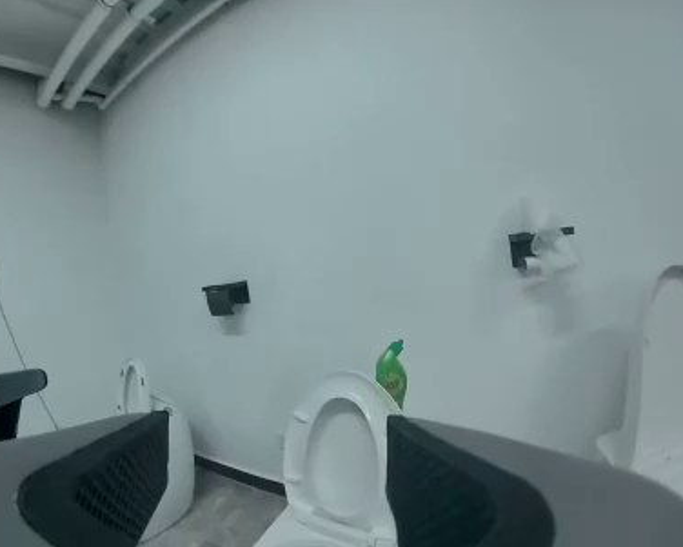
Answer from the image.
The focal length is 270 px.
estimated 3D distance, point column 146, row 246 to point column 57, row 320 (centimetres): 75
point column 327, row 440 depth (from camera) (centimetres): 69
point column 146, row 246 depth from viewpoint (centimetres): 133
